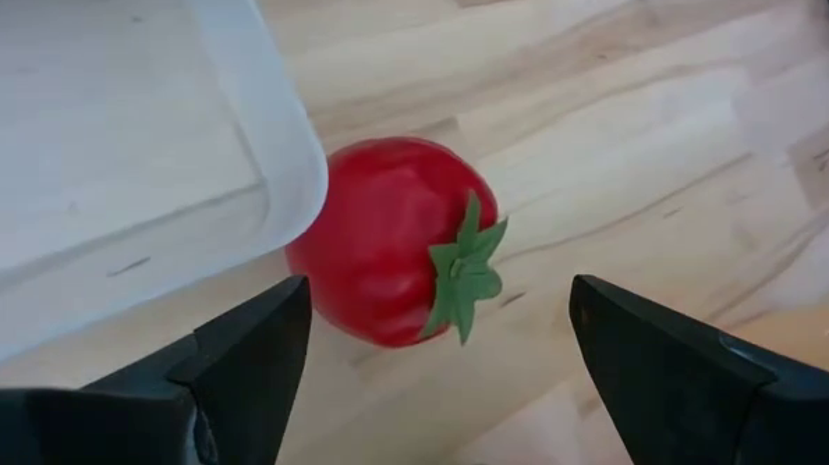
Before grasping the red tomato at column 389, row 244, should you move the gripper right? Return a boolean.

false

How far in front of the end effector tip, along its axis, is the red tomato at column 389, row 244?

0.019 metres

